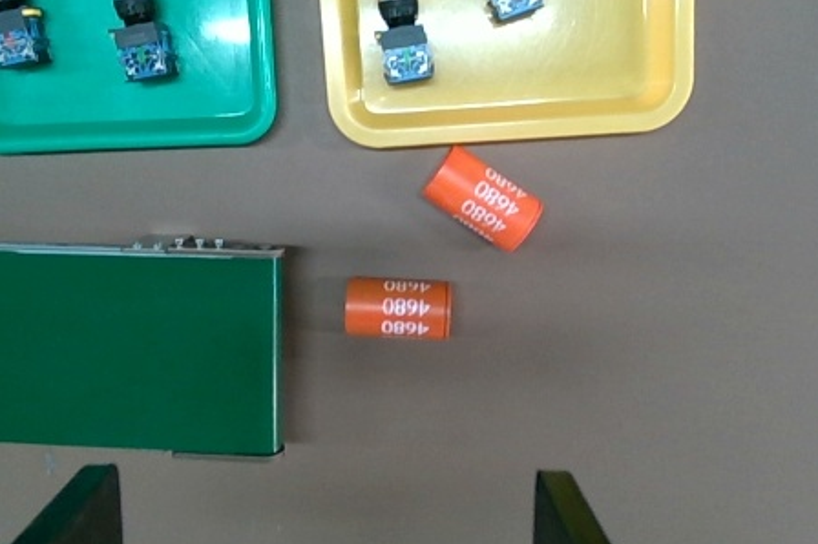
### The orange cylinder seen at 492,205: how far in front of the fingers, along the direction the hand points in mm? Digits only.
359

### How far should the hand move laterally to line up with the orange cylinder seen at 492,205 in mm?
95 right

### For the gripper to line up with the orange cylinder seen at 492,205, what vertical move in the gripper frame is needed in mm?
37 up

